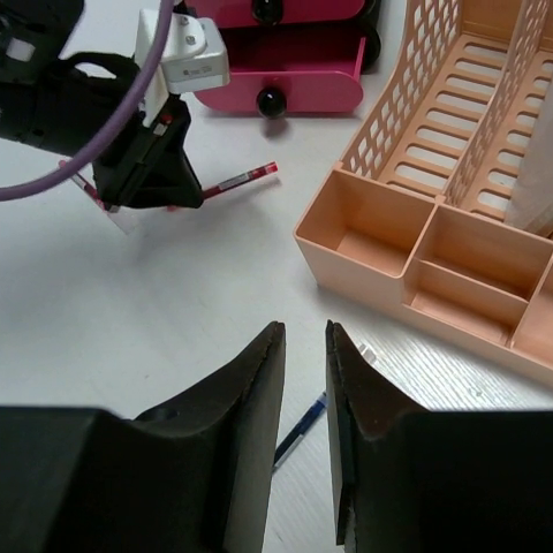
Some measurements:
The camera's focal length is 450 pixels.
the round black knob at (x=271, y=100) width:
2.8 cm
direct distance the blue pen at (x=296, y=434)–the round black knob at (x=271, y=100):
30.9 cm
